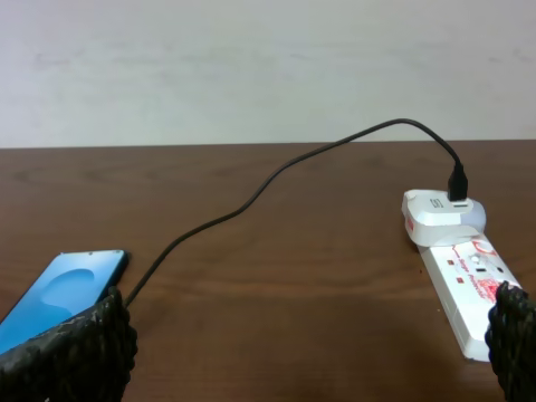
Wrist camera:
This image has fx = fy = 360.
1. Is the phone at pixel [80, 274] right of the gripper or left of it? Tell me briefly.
The phone at pixel [80, 274] lies to the gripper's left.
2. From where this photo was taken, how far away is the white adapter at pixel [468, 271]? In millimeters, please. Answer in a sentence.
Relative to the camera, the white adapter at pixel [468, 271] sits at a depth of 307 mm.
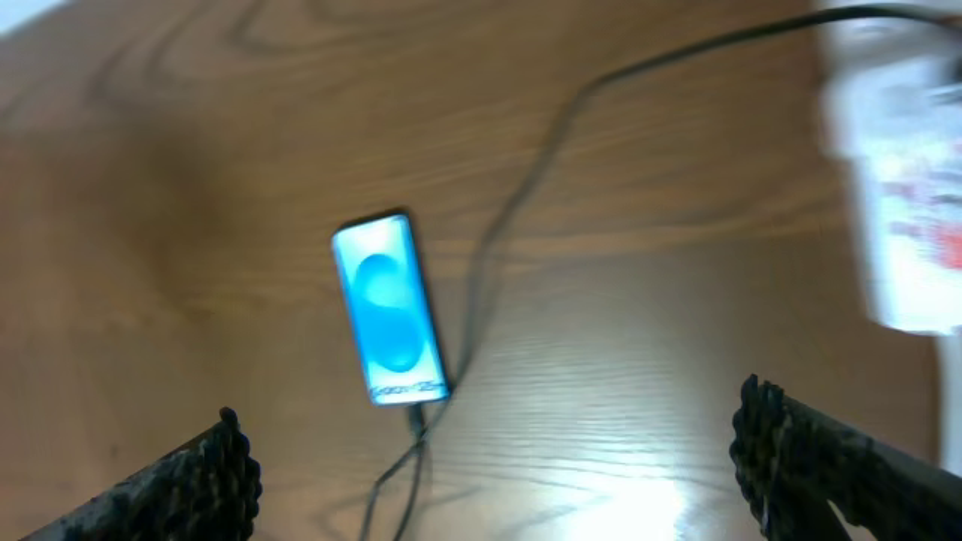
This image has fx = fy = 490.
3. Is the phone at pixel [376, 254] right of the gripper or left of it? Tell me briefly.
The phone at pixel [376, 254] lies to the gripper's left.
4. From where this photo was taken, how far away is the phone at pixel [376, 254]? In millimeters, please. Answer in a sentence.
Relative to the camera, the phone at pixel [376, 254] sits at a depth of 408 mm.
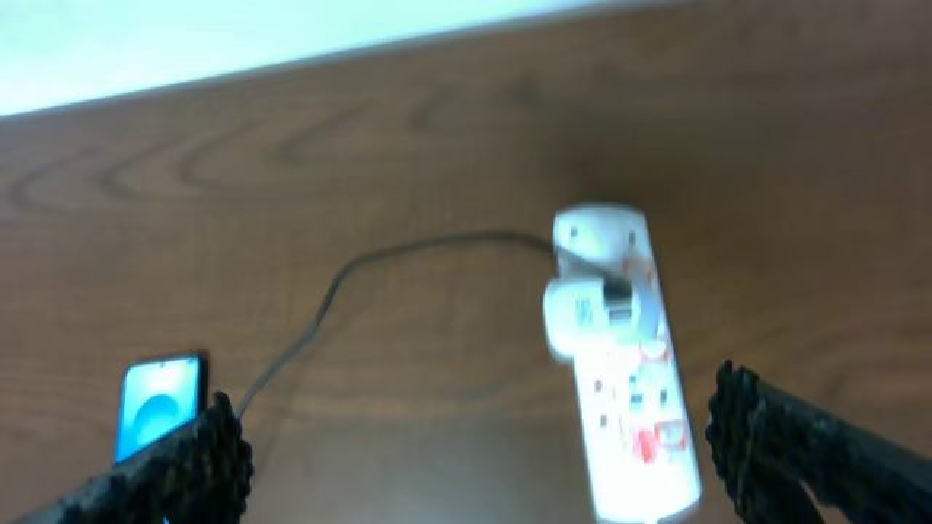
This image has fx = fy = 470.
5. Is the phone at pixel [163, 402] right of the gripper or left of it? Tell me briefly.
The phone at pixel [163, 402] lies to the gripper's left.
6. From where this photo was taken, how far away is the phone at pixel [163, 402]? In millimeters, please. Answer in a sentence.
Relative to the camera, the phone at pixel [163, 402] sits at a depth of 384 mm.
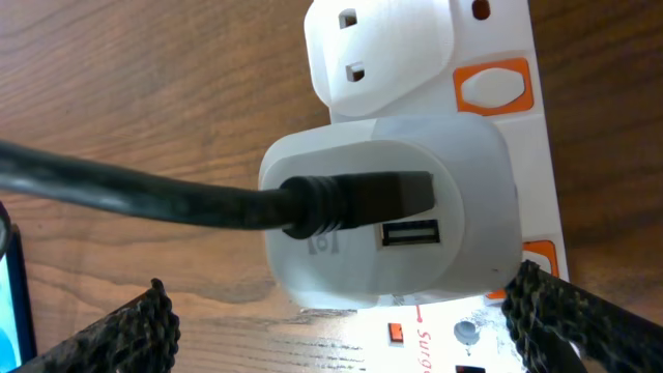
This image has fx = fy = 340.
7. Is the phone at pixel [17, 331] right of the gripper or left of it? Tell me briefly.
The phone at pixel [17, 331] lies to the gripper's left.
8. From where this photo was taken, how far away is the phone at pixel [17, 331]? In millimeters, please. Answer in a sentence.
Relative to the camera, the phone at pixel [17, 331] sits at a depth of 262 mm.
